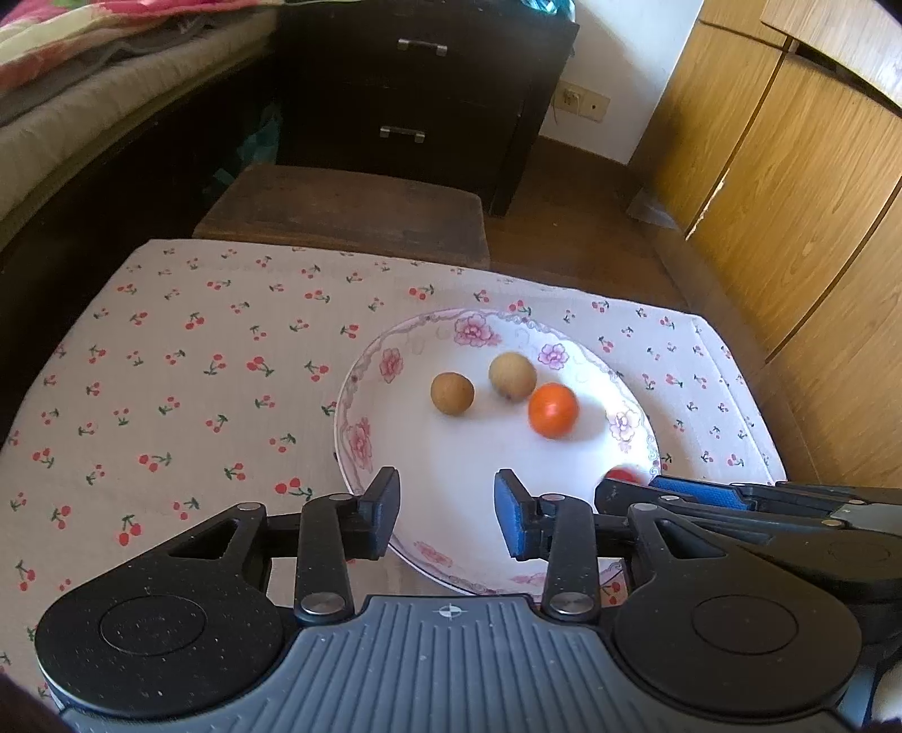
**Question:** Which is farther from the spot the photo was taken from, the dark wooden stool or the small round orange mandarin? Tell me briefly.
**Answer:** The dark wooden stool is deeper.

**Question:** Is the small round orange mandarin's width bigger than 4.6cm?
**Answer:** no

